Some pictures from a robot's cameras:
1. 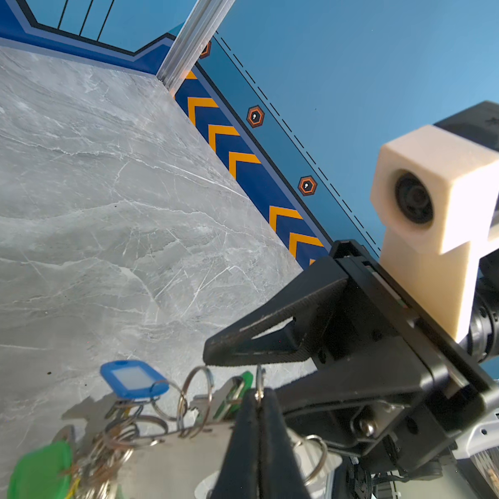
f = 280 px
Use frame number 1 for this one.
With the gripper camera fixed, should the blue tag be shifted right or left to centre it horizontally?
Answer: right
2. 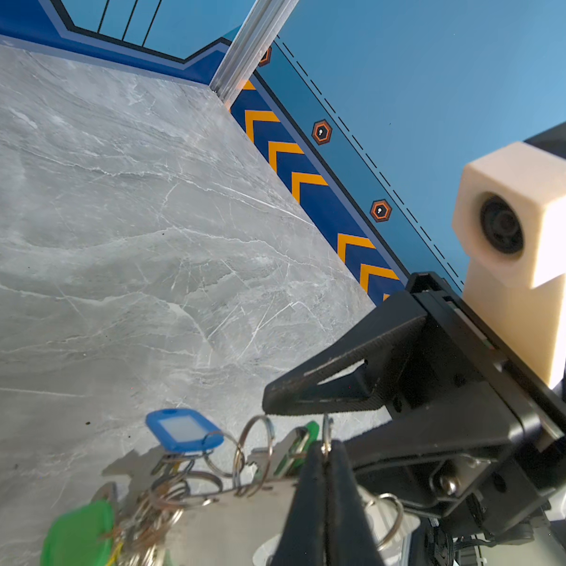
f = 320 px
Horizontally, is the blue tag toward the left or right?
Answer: left
